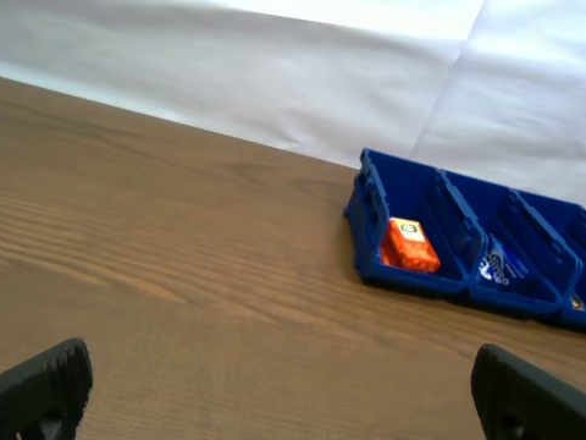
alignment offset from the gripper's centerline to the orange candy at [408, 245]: Right 115 mm, then down 121 mm
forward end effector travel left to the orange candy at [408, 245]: 275 mm
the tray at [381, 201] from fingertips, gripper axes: Right 85 mm, then down 78 mm, then forward 282 mm
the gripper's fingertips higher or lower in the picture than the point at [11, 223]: Lower
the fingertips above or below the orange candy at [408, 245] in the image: Below
